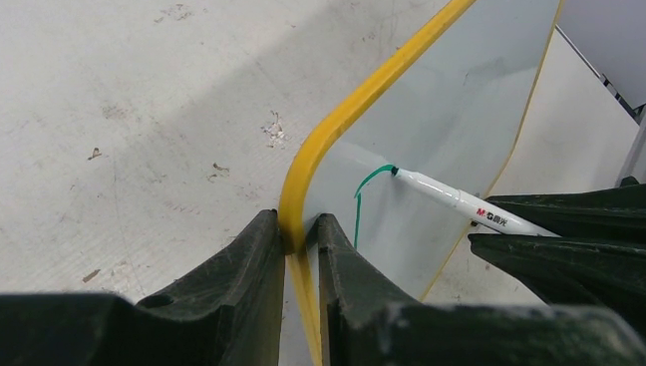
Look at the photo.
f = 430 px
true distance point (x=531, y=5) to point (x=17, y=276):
381mm
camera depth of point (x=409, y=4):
545mm
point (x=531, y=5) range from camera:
275mm
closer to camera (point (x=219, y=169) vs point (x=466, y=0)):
point (x=466, y=0)
